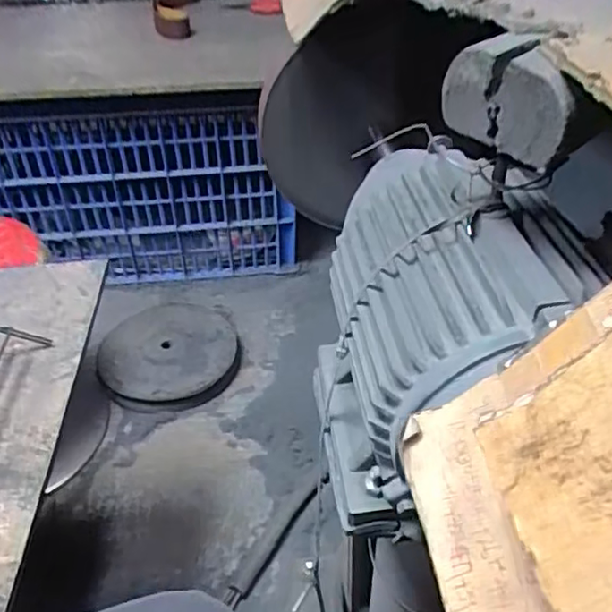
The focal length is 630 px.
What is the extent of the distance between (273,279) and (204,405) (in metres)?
0.49

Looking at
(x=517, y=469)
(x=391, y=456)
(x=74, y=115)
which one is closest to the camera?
(x=517, y=469)

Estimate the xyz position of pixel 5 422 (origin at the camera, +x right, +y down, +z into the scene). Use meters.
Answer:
(-0.275, 0.107, 0.578)

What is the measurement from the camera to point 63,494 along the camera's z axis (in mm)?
1122

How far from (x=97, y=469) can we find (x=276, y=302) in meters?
0.59

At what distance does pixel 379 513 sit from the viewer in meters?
0.49

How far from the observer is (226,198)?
1.48 meters

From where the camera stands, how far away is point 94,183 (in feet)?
4.64

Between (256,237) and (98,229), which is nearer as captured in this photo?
(98,229)

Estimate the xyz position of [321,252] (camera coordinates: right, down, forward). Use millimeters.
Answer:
(41, -140, 1662)

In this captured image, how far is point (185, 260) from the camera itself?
1601 millimetres

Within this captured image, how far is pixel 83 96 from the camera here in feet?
4.31

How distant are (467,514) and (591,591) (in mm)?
89

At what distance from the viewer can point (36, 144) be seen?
133.4 centimetres

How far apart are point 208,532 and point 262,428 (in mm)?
233

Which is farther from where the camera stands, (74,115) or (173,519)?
(74,115)

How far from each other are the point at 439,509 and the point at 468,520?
14 mm

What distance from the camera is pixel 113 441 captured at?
1188mm

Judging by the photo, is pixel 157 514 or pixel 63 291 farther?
pixel 157 514

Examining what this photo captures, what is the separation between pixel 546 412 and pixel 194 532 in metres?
0.96

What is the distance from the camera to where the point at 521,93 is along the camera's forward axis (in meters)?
0.36

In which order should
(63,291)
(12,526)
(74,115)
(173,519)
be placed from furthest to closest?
(74,115)
(173,519)
(63,291)
(12,526)

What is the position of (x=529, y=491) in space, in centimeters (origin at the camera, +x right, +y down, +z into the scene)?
(6.6, 5.5, 18.8)
